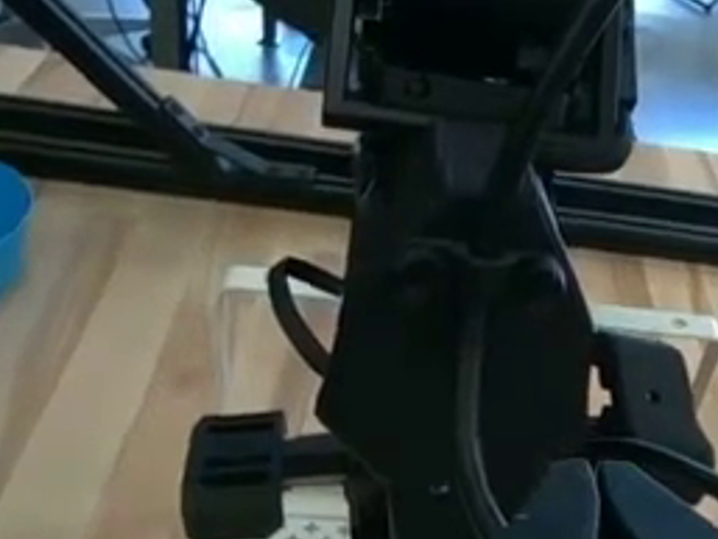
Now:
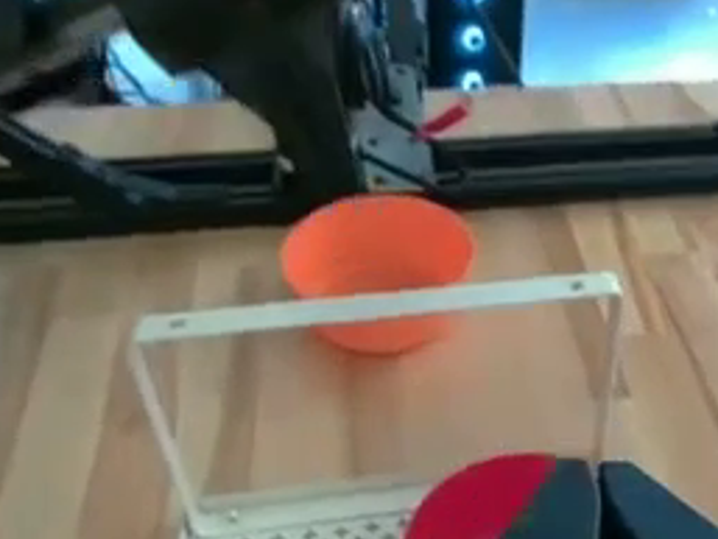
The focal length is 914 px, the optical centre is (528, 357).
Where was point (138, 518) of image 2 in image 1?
[172, 477]
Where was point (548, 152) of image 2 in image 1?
[636, 202]
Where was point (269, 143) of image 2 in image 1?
[362, 140]
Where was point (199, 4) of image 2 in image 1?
moved
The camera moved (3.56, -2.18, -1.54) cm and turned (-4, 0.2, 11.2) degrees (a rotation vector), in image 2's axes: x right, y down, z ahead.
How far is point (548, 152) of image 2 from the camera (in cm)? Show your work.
Match in image 1: (636, 202)
Lens distortion: small
Corrected for the turn = (636, 202) rotated by (4, -0.2, -11.2) degrees = (595, 118)
Shift in x = 595 − 548 = 47 px
Pixels from centre = 595 − 528 = 67 px
Depth = (focal length × move right − pixels from centre × move ahead) ÷ shift = (914 × 3.56 − 67 × (-1.54)) ÷ 47 = (3253.84 − (-103.18)) ÷ 47 = 3357.02 ÷ 47 = 71.4 cm
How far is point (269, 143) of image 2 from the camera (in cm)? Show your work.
Match in image 1: (362, 140)
Lens distortion: small
Corrected for the turn = (362, 140) rotated by (4, -0.2, -11.2) degrees = (310, 109)
Shift in x = 310 − 269 = 41 px
Pixels from centre = 310 − 528 = -218 px
Depth = (focal length × move right − pixels from centre × move ahead) ÷ shift = (914 × 3.56 − (-218) × (-1.54)) ÷ 41 = (3253.84 − 335.72) ÷ 41 = 2918.12 ÷ 41 = 71.2 cm
